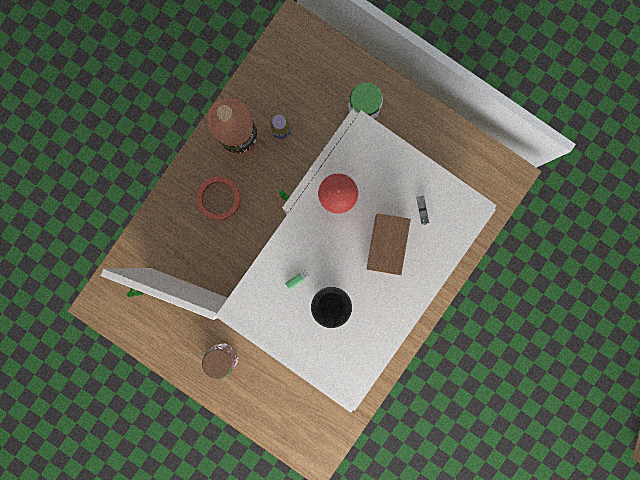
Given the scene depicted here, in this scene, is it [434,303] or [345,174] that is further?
[434,303]

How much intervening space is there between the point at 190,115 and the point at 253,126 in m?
1.125

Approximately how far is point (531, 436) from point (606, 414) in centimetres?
26.4

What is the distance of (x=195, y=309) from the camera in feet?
4.975

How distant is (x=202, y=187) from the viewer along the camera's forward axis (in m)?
1.941

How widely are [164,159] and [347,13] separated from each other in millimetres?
1121

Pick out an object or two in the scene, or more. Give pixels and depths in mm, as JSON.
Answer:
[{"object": "block", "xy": [388, 244], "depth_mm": 1458}]

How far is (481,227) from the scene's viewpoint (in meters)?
1.521

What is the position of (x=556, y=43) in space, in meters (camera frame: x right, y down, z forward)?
(0.808, -0.671, 2.898)

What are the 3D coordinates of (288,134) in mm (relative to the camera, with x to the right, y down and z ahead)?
(-72, -242, 1947)

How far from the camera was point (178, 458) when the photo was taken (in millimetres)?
2852

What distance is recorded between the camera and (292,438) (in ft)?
6.388

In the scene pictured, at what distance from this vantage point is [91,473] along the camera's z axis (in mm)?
2851

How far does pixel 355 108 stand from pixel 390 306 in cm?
50.6

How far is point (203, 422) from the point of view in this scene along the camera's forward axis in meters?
2.856

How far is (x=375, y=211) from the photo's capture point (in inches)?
59.93

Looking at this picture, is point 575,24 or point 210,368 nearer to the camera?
point 210,368

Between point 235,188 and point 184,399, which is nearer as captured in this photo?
point 235,188
